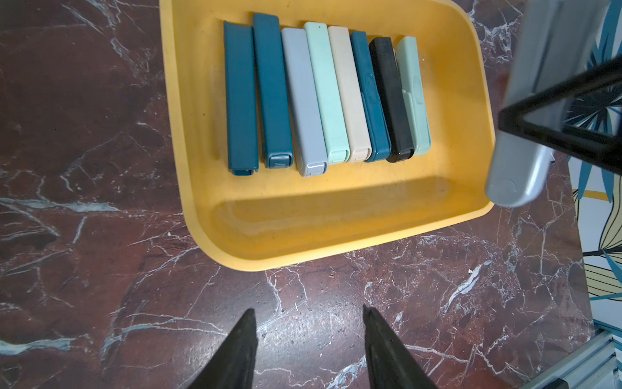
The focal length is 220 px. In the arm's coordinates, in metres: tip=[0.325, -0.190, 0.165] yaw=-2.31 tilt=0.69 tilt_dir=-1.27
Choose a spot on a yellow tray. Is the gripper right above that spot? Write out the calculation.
Yellow tray: pixel (270, 219)
Where the gripper would land: (256, 260)
Error right in the image ≈ 0.013 m
Error up in the image ≈ 0.040 m
Image right, in the arm's axes = (cos(yaw), sin(yaw)) = (cos(-2.31), sin(-2.31)) = (-0.674, -0.739)
Image up, in the arm's axes = (-sin(yaw), cos(yaw)) = (0.739, -0.674)
Move = error right × image right + error up × image up = 0.013 × (-0.674, -0.739) + 0.040 × (0.739, -0.674) = (0.021, -0.037) m
New position = tip + move = (0.325, -0.190) + (0.021, -0.037) = (0.346, -0.227) m
Length of the move = √(0.021² + (-0.037)²) = 0.043 m
Lined up (within 0.02 m)? 0.043 ≥ 0.02, so no
